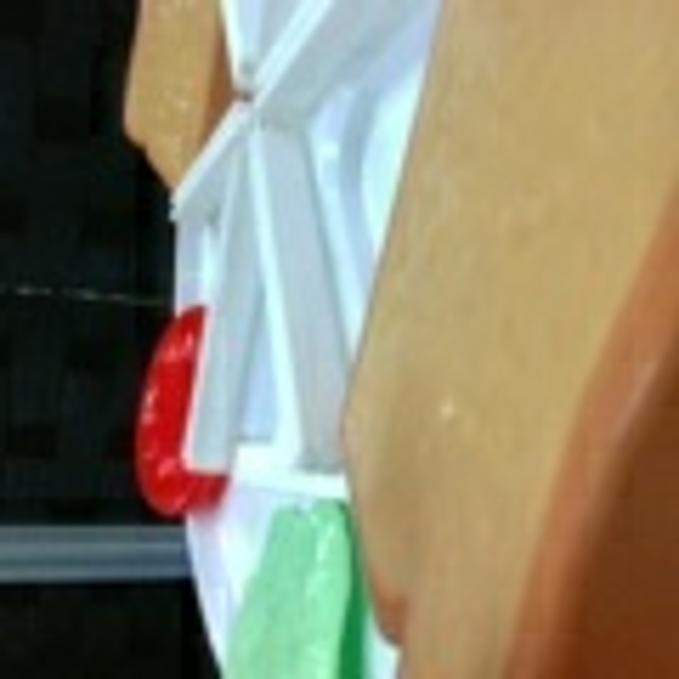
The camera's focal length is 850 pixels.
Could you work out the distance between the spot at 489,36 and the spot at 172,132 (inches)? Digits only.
8.3
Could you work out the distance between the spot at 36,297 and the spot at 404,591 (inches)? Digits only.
24.2
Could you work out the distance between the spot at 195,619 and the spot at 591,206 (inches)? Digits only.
31.2
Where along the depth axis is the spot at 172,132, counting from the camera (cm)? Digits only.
28.2
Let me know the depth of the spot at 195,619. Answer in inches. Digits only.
31.3
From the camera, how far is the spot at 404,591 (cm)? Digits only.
8.9
